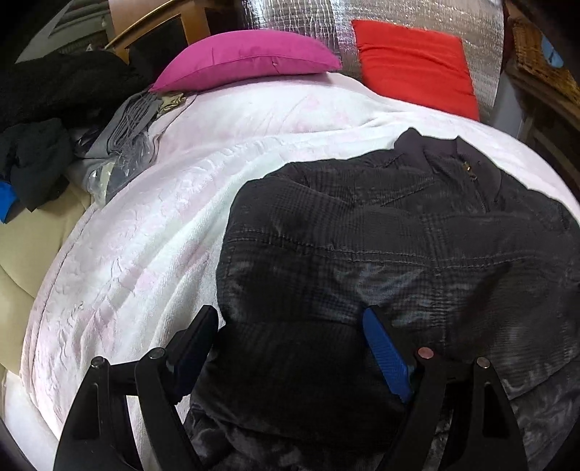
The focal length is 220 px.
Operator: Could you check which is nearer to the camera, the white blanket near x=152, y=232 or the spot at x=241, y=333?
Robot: The spot at x=241, y=333
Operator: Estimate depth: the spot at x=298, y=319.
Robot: 120 millimeters
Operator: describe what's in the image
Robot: A black garment is bunched up on a bed with white bedding, with two colorful pillows and other dark clothes behind it and black gripper fingers in the foreground.
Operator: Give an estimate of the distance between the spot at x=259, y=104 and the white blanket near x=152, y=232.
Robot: 305 millimeters
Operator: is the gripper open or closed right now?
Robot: Open
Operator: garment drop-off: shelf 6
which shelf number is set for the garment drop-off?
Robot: Shelf 6
